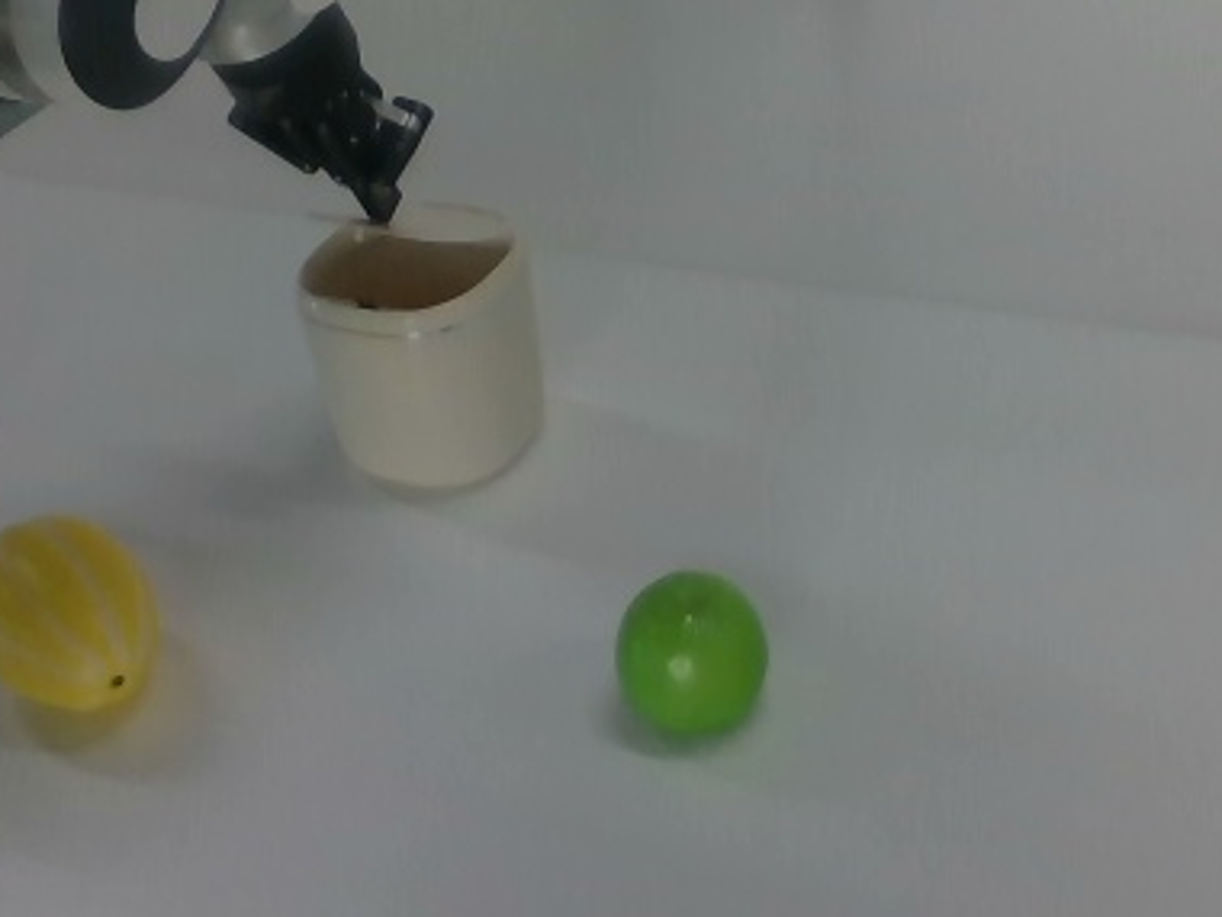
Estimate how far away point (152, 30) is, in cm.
86.4
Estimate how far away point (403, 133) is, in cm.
105.2
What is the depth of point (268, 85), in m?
1.01
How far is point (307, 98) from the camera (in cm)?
102.2
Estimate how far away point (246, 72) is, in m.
1.00
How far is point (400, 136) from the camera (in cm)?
105.4
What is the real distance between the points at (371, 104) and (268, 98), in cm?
6.1
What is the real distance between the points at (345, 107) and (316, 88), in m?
0.03
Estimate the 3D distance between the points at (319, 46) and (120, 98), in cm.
15.6
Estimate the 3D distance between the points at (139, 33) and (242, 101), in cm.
17.4
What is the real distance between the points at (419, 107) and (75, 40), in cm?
25.1
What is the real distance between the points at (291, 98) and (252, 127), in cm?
9.3
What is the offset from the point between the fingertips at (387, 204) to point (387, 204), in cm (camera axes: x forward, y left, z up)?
-1.7, -0.2, -0.1
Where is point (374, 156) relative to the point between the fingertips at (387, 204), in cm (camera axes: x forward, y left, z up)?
-4.8, 0.3, 2.4
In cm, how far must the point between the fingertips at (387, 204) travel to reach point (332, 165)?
5.6
